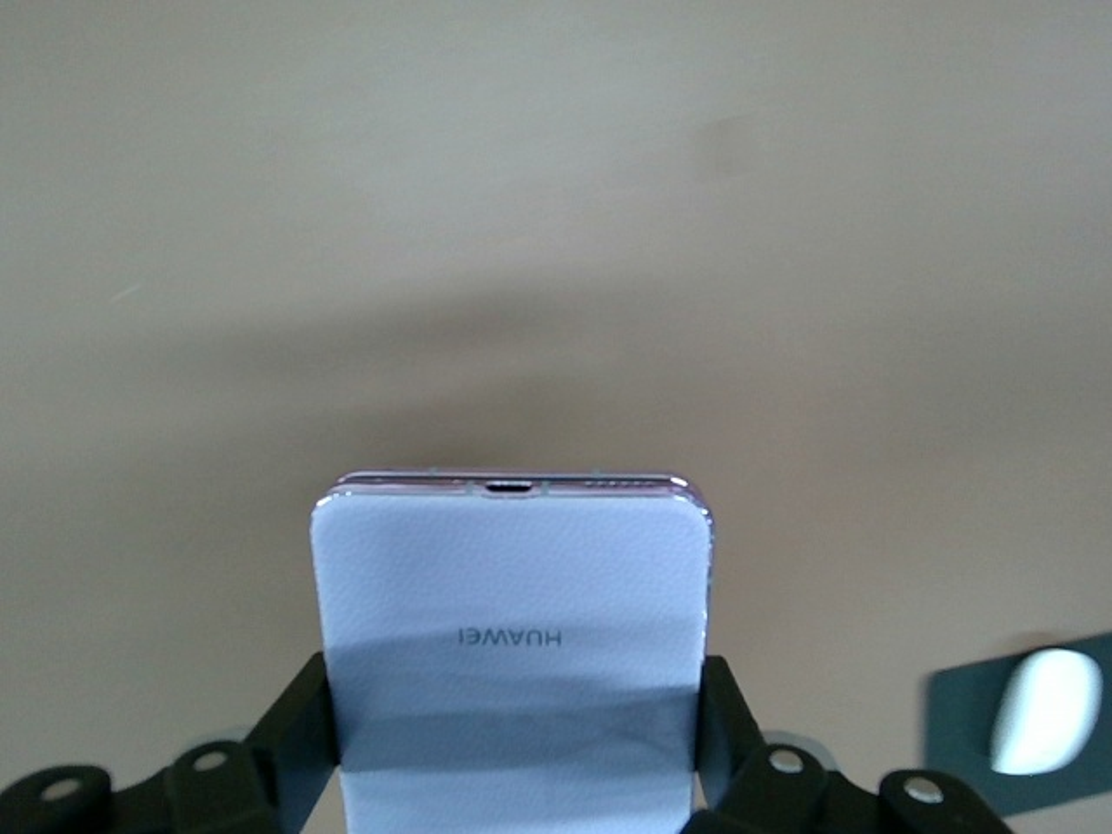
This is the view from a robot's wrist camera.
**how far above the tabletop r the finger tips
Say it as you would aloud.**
twenty-four centimetres

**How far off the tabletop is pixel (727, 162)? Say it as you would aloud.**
zero centimetres

